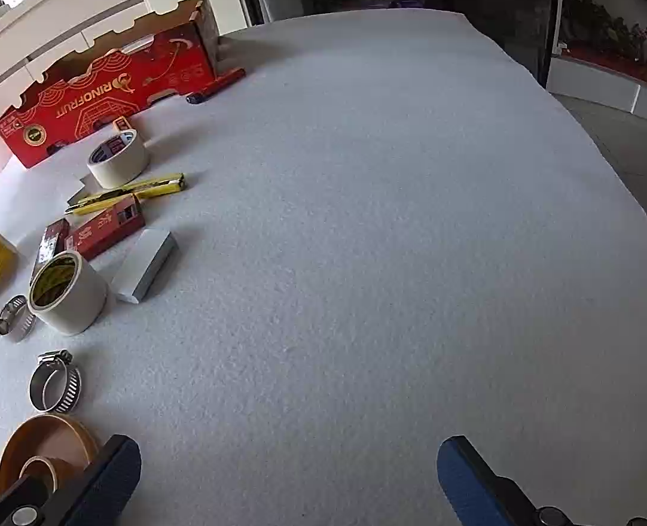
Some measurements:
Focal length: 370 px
am i right that the spot at (66,188) is further from camera than the spot at (241,400)
True or false?
Answer:
true
The spot at (266,341) — depth? Use cm. No need to be exact.
Answer:
Maybe 17cm.
which is nearer, the spot at (426,39) or the spot at (563,483)
Answer:
The spot at (563,483), it seems.
I want to know how far the spot at (487,304) is from the spot at (272,260). Use cm. No need to be exact.
Answer:
I get 12cm.
am i right that the spot at (272,260) is further from camera than the spot at (487,304)
True or false?
Answer:
true
